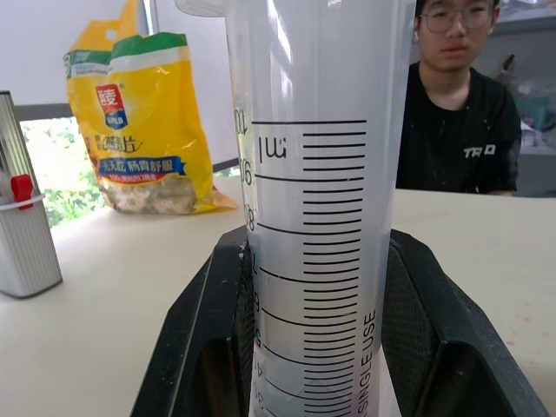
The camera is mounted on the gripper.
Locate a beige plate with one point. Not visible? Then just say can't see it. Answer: can't see it
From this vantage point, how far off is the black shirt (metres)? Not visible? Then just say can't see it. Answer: 0.875 m
